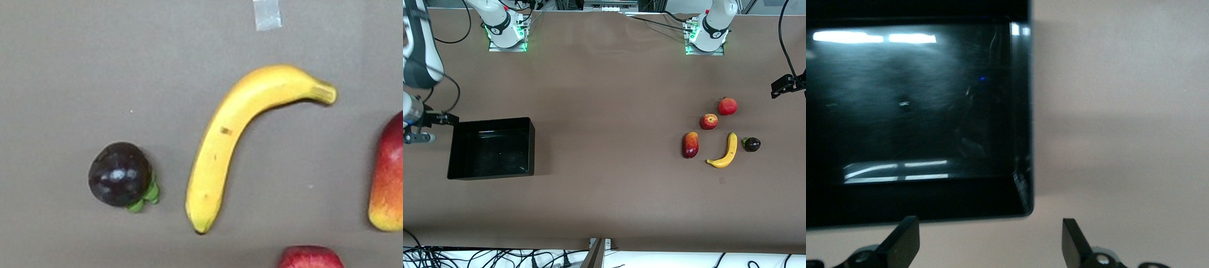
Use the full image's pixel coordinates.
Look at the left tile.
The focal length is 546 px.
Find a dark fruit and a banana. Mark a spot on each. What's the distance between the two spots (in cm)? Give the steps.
Dark fruit: pixel (121, 176), depth: about 50.4 cm
Banana: pixel (226, 132), depth: about 50.7 cm
Difference in the image plane: about 10.6 cm
Depth difference = 50.7 - 50.4 = 0.3 cm
Straight-line distance = sqrt(difference in the image plane^2 + depth difference^2) = sqrt(10.6^2 + 0.3^2) = 10.6 cm
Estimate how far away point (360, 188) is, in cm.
54.3
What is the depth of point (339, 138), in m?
0.536
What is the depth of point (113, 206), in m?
0.564
